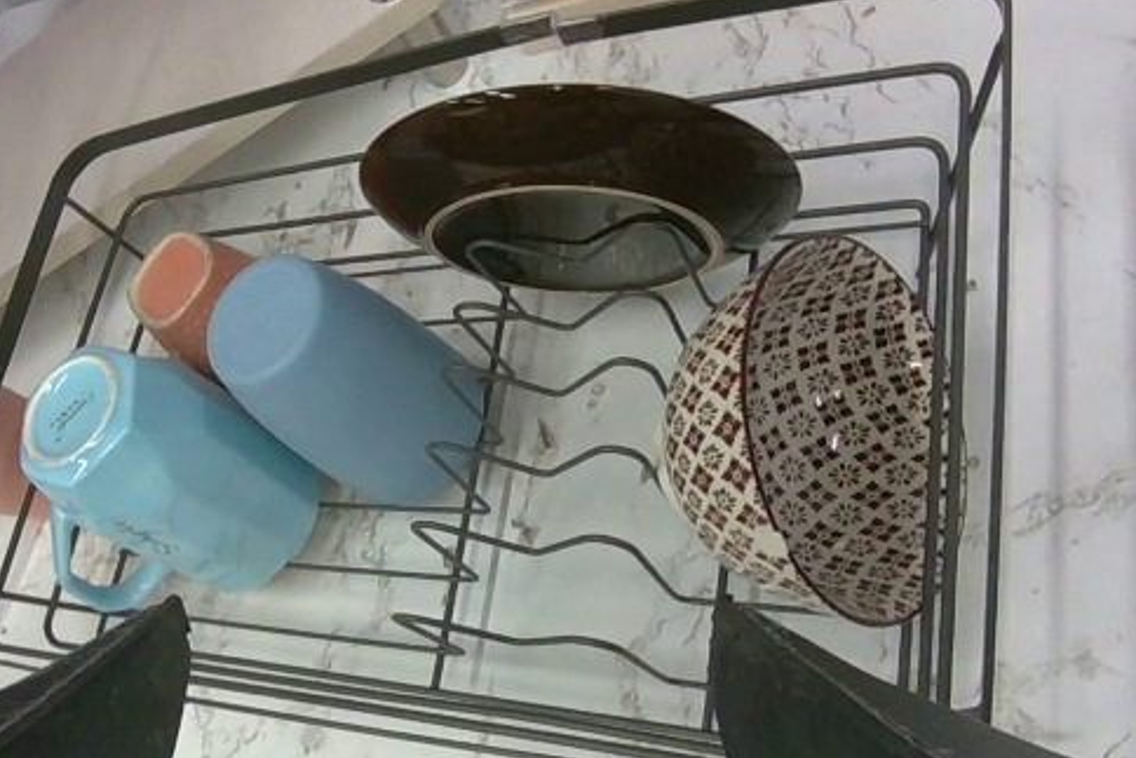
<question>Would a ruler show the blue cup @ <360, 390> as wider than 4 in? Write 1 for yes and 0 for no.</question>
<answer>0</answer>
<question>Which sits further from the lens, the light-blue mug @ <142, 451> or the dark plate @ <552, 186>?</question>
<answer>The light-blue mug is the farther one.</answer>
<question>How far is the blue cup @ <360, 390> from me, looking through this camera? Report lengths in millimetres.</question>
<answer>Approximately 334 mm.</answer>
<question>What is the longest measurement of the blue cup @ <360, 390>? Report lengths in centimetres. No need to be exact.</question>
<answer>12 cm end to end.</answer>
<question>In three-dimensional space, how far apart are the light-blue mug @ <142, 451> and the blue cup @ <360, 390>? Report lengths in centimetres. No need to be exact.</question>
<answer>Close to 8 cm.</answer>
